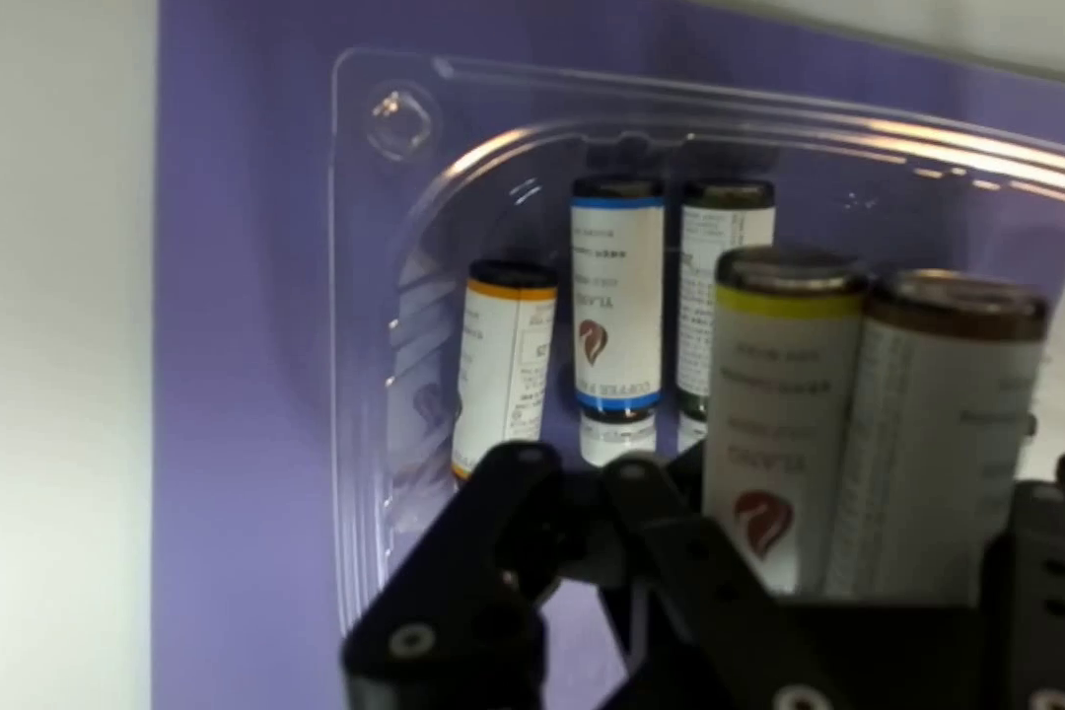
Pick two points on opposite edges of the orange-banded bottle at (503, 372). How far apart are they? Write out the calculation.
True size ≈ 2.3 cm
Edges: (460, 368), (547, 378)
Size in pixels = √((547 - 460)² + (378 - 368)²) = 88 px
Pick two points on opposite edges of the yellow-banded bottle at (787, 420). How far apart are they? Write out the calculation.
True size ≈ 2.1 cm
Edges: (709, 410), (845, 428)
Size in pixels = √((845 - 709)² + (428 - 410)²) = 137 px
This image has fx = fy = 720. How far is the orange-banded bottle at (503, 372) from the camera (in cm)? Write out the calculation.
Depth = focal length · true size / size in pixels = 720 · 2.3 / 88 = 18.8 cm
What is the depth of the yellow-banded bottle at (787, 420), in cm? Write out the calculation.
Depth = focal length · true size / size in pixels = 720 · 2.1 / 137 = 11.0 cm
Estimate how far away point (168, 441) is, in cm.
21.8
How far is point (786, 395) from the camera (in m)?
0.110
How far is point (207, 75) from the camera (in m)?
0.188
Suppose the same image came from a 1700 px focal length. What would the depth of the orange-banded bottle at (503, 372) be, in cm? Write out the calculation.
Depth = focal length · true size / size in pixels = 1700 · 2.3 / 88 = 44.4 cm
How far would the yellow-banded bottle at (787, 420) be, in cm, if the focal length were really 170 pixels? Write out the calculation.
Depth = focal length · true size / size in pixels = 170 · 2.1 / 137 = 2.6 cm
